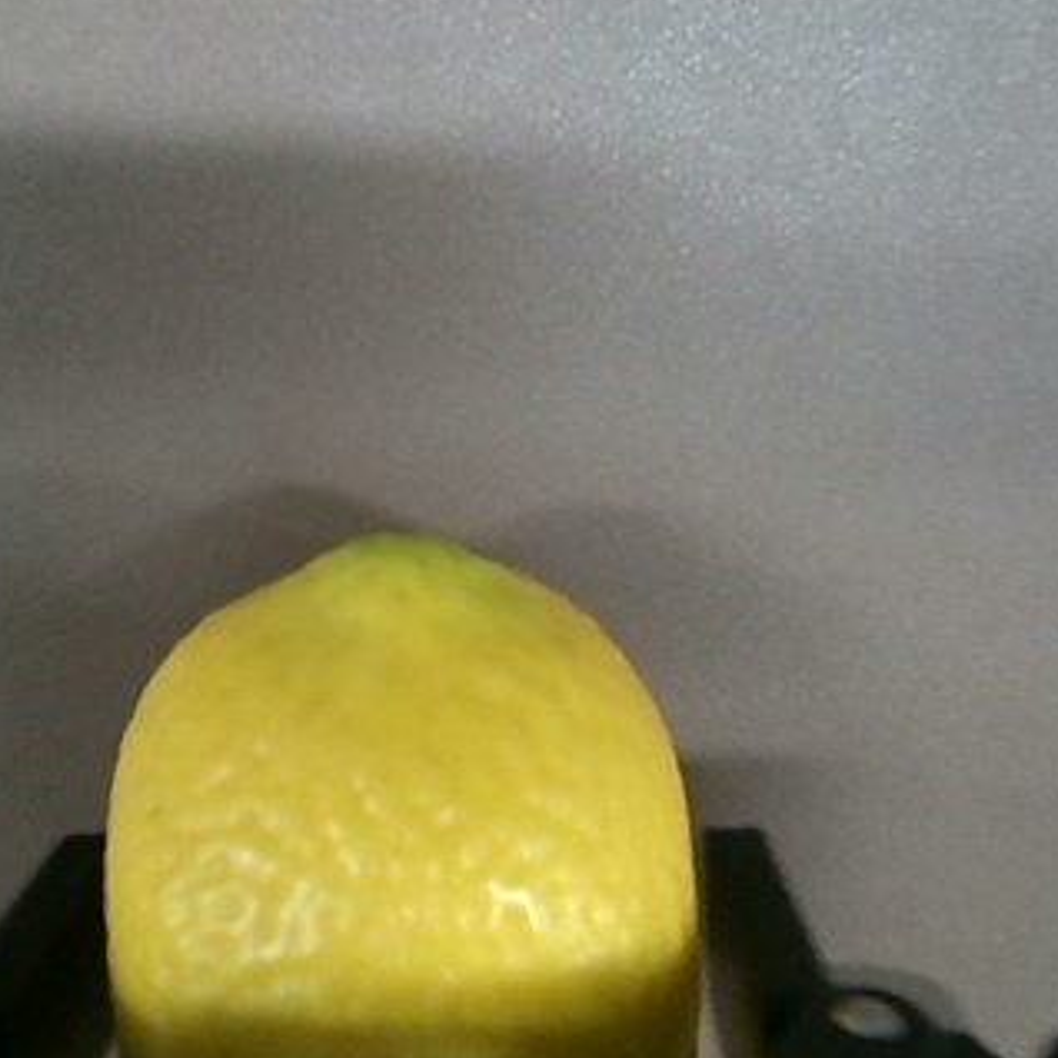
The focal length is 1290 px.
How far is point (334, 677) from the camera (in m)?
0.121
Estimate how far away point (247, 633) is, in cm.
12.8
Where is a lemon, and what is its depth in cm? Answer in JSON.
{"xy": [407, 913], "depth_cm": 11.1}
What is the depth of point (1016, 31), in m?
0.145
